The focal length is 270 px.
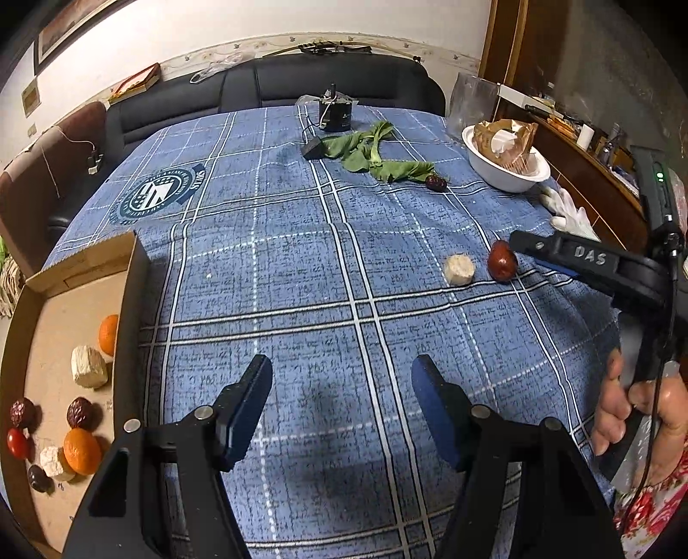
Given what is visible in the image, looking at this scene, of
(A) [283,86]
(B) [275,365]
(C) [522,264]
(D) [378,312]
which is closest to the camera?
(B) [275,365]

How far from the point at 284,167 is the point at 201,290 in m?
0.199

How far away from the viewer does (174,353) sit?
0.159 metres

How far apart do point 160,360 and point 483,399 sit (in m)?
0.231

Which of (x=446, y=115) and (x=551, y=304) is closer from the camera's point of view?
(x=551, y=304)

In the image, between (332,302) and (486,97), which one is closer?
(332,302)

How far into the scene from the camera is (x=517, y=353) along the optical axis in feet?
0.571

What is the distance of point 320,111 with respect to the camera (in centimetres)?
37.8

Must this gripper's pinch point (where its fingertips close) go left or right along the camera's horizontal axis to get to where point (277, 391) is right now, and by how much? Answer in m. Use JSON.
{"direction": "left", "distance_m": 0.040}

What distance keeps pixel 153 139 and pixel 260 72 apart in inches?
32.27

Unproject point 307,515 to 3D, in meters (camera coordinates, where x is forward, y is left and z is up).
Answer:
(0.107, 0.020, -0.127)

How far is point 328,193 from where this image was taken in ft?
0.897

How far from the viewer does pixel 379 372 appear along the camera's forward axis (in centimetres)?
16.4

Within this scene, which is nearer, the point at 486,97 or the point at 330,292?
the point at 330,292

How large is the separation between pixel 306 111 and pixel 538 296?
21.08 inches

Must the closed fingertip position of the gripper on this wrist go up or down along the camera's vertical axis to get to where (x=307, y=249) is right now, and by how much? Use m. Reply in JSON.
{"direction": "up", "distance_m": 0.068}

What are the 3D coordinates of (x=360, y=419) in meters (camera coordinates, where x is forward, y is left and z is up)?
(0.145, -0.011, -0.078)

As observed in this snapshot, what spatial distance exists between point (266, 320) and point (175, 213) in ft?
0.631

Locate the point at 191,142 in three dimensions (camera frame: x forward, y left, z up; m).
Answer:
(0.382, 0.285, 0.278)

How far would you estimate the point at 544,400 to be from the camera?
14.7cm

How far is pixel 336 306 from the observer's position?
7.58 inches

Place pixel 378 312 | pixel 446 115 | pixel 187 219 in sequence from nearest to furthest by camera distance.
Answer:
pixel 378 312
pixel 187 219
pixel 446 115

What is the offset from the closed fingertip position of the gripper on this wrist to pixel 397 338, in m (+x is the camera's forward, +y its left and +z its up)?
(0.051, -0.038, 0.000)

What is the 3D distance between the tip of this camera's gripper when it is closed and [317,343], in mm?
47

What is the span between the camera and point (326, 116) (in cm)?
37.6

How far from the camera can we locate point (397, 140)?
390 millimetres

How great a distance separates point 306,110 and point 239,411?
1.912 ft
